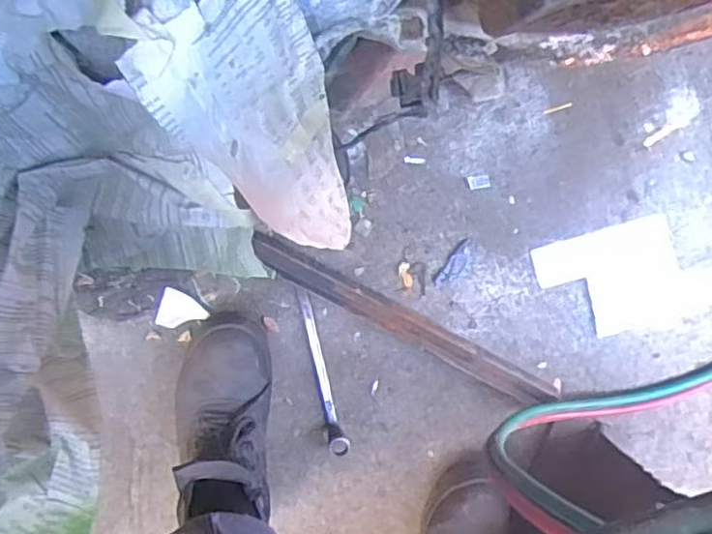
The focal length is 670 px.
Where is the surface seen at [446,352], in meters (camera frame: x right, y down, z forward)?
(0.121, 0.115, 0.904)

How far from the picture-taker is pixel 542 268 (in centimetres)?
90.9

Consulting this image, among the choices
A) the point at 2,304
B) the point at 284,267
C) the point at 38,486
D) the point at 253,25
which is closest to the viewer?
the point at 253,25

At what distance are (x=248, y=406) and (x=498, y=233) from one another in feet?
1.298

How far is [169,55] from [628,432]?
87.1 cm

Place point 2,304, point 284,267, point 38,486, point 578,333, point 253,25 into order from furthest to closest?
point 578,333
point 284,267
point 38,486
point 2,304
point 253,25

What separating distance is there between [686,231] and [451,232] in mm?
331

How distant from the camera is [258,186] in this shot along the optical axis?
14.75 inches

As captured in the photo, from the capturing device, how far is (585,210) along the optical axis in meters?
0.906

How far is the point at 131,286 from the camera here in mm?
831

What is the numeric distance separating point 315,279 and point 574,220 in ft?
1.170

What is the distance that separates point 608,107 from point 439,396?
0.444m

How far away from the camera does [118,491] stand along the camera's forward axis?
86.2cm

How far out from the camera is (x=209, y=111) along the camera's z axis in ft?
1.058

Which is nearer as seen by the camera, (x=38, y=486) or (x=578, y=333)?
(x=38, y=486)

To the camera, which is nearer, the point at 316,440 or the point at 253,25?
the point at 253,25

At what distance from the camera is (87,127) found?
384 millimetres

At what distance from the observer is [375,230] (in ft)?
2.862

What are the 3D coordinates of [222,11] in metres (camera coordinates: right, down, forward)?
(-0.060, -0.115, 0.299)

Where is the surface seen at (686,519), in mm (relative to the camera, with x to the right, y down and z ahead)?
(175, 133, 359)

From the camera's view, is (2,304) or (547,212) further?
(547,212)

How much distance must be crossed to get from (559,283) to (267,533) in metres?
0.504

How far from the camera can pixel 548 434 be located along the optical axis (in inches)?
36.93
